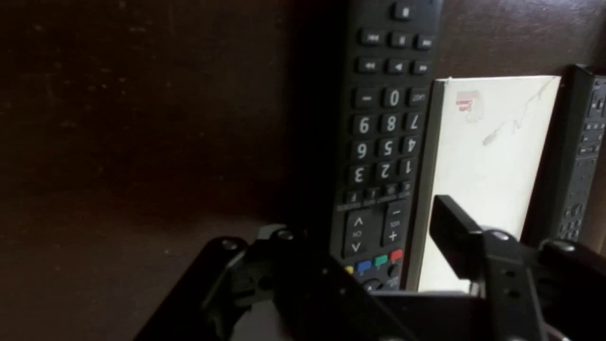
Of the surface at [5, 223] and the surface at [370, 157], the surface at [5, 223] is lower.
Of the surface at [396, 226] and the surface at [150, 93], the surface at [396, 226] is higher.
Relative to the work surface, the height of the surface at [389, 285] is 2.9 cm.
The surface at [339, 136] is 2.7 cm above the work surface.
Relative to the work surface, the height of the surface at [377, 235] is 2.9 cm.
